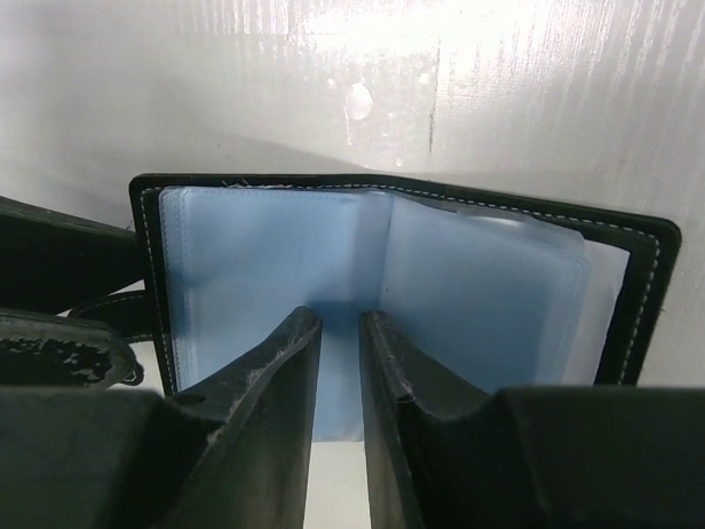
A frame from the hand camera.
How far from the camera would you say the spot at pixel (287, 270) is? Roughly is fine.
15 cm.
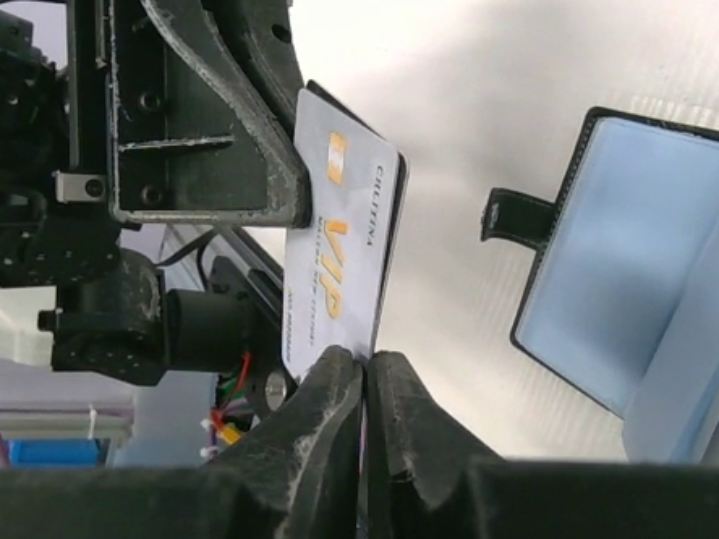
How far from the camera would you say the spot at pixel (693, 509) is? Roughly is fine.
3 cm.
